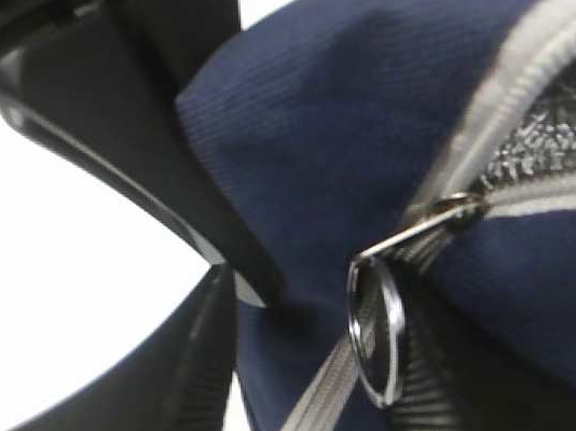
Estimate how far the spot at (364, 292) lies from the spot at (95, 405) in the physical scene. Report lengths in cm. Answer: The distance is about 5.7 centimeters.
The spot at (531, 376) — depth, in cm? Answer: Somewhere near 7.5 centimeters.
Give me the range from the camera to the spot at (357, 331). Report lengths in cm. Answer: I'd say 10.8 centimeters.
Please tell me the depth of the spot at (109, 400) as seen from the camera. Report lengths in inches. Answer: Somewhere near 2.8 inches.
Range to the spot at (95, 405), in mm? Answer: 70 millimeters, roughly.
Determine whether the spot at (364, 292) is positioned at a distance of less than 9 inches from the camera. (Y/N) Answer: Y
